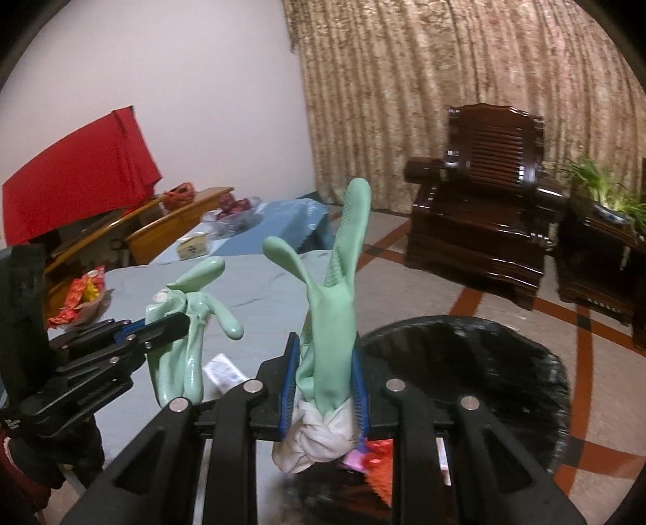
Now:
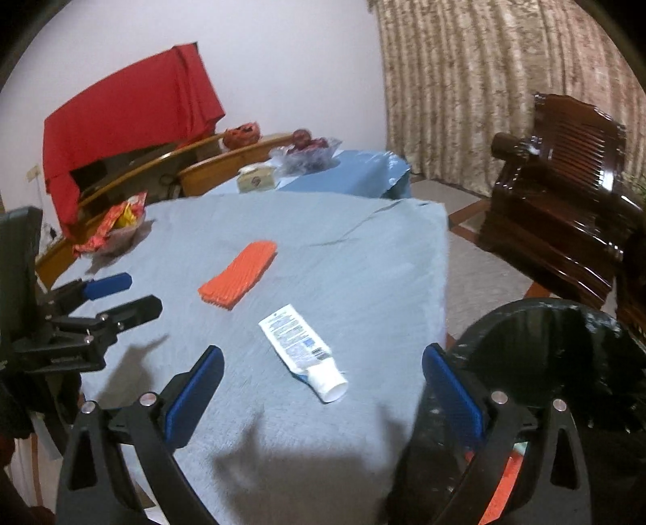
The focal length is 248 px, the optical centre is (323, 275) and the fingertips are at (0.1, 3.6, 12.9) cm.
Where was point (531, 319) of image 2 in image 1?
[396, 339]
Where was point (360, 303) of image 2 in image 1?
[268, 346]
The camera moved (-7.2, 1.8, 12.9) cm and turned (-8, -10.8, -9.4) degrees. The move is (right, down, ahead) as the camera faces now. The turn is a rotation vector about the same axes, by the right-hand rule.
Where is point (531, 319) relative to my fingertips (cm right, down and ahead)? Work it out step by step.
Same point in image 1: (396, 339)
Lens distortion: too large to triangulate
Depth by eye ≈ 20.2 cm
Right of the camera ≈ 23.3 cm
Down from the camera ≈ 4.9 cm
Offset = (right, down, depth) - fingertips = (23.3, 4.9, 20.2) - (0.1, 3.6, 12.9) = (23.2, 1.3, 7.3) cm
Between the fingers? no
